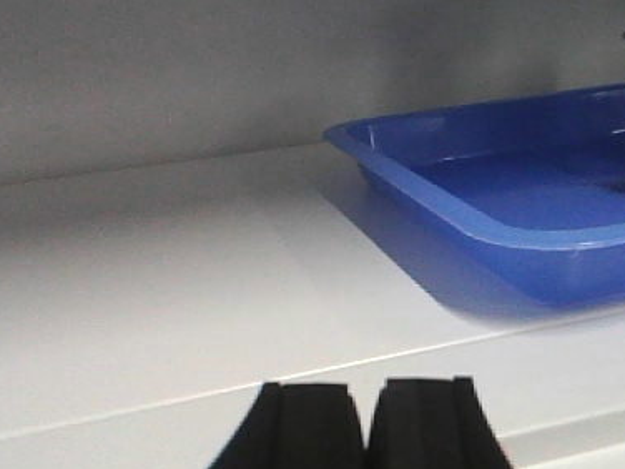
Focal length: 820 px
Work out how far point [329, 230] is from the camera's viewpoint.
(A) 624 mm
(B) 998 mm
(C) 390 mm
C
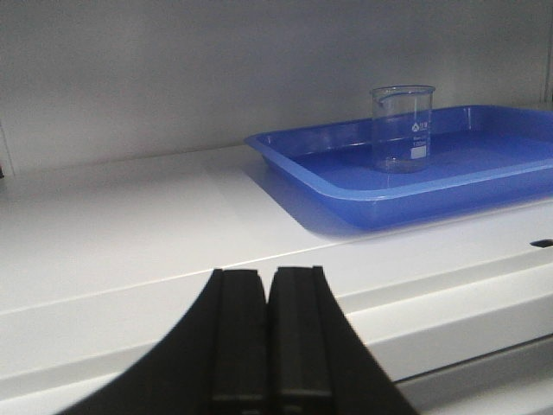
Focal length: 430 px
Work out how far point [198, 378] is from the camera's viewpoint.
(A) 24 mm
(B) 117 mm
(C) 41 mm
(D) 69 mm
D
